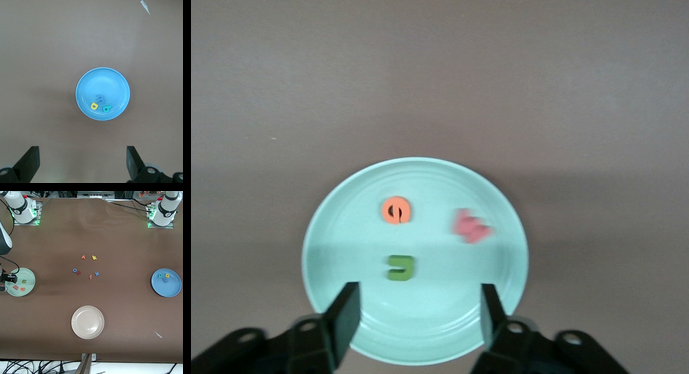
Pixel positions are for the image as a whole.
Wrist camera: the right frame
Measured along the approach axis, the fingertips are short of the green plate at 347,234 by 11.5cm.
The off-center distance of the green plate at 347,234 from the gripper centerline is 7.5cm to the left.
